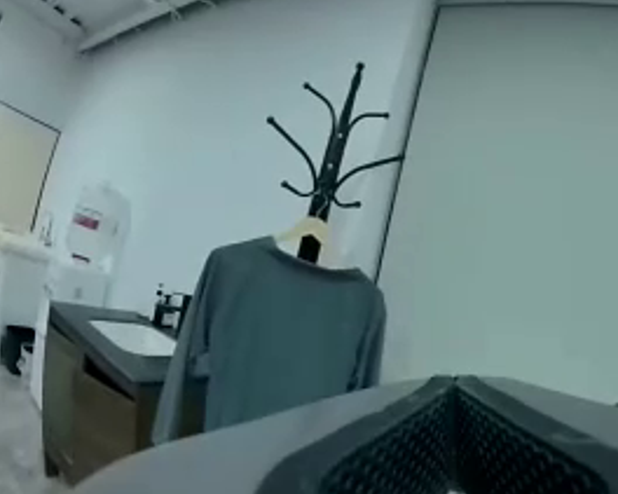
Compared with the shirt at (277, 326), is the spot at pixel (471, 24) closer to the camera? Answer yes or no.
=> No.
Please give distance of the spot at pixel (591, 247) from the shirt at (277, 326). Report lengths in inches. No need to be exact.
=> 41 inches.
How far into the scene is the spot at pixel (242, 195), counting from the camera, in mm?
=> 1698 millimetres.
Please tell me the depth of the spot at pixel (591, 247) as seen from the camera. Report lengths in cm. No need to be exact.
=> 94 centimetres.
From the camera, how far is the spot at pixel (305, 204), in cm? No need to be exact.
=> 145 centimetres.
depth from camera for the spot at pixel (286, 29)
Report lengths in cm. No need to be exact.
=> 184 centimetres.
